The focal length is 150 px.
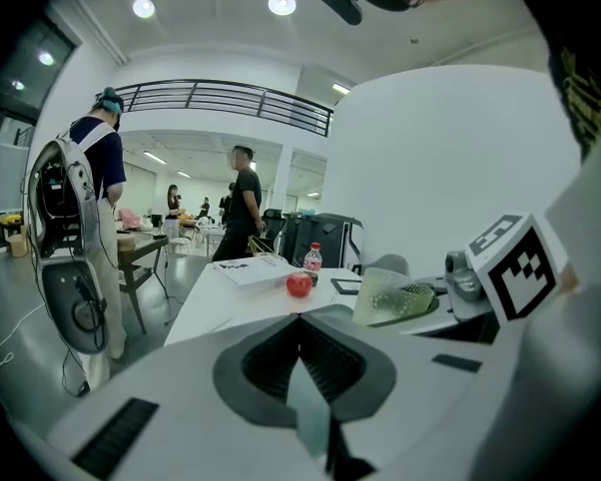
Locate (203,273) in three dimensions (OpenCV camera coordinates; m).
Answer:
(-0.343, 0.119, 0.471)

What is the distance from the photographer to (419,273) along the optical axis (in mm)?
1083

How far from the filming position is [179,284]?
156.7 cm

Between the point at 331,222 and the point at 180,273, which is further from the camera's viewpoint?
the point at 180,273

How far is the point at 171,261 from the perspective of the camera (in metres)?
2.154

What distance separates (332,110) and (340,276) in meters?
3.828

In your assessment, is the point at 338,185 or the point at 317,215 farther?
the point at 338,185

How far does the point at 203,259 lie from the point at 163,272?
87.3cm

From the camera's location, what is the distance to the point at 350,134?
214.1 centimetres

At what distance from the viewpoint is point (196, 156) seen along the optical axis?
12.035 feet

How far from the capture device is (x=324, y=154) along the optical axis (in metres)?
2.848

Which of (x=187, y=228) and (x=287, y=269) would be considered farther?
(x=187, y=228)

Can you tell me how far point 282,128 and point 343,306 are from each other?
325.3 centimetres

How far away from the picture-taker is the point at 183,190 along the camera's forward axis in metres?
4.569

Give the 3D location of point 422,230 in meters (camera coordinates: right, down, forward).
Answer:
(1.048, -0.090, 1.097)

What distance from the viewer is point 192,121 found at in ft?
6.708

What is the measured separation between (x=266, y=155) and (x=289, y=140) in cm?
94.8
